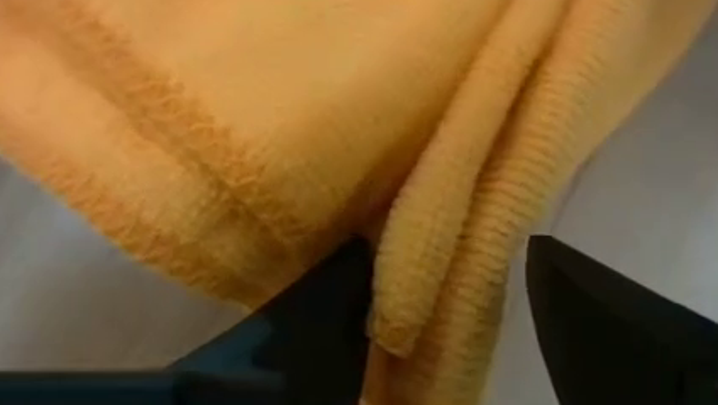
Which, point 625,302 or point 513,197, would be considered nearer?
point 625,302

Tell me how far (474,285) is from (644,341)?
39 millimetres

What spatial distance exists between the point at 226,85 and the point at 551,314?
2.67 inches

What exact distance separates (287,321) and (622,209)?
8.4cm

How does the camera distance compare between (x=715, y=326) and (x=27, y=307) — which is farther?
(x=27, y=307)

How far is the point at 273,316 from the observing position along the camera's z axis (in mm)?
74

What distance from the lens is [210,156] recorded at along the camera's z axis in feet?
0.310

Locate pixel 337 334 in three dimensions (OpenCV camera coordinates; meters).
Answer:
(-0.003, 0.018, 0.076)

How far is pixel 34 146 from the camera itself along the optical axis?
0.307ft

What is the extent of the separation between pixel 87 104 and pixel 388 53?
5.3 cm

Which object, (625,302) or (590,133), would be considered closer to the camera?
(625,302)

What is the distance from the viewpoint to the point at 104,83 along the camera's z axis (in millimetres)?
96

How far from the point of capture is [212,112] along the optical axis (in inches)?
3.73

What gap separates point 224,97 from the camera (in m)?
0.096

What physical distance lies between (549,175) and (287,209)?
49 millimetres

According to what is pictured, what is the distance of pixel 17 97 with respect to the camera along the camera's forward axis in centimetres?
9.4

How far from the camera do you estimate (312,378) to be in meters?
0.065

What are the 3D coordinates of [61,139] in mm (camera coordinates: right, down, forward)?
(-49, -11, 93)

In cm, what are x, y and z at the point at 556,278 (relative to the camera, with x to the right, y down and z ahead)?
(3.2, 1.2, 8.8)

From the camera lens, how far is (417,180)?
0.101 metres

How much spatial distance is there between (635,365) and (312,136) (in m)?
0.060
